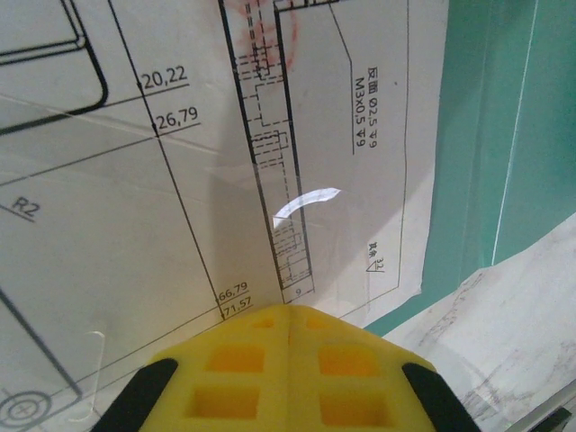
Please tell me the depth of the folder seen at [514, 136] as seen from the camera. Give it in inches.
around 4.6 inches
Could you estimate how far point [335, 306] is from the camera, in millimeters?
around 104 millimeters
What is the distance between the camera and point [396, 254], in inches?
around 4.3 inches
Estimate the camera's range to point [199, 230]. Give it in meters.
around 0.071 meters
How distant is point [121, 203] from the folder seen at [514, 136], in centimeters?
around 12.0 centimeters
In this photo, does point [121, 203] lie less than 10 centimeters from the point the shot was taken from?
yes
